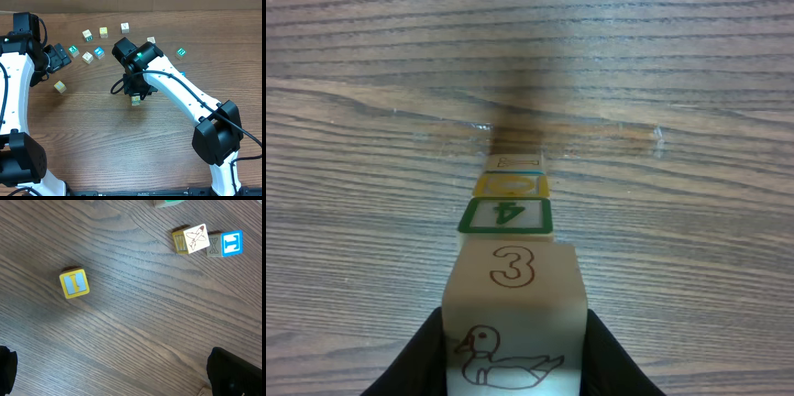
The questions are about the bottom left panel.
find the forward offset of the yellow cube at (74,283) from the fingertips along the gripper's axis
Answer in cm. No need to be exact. About 13 centimeters.
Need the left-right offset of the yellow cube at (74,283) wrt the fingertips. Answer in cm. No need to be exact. 4 centimeters to the left, roughly.
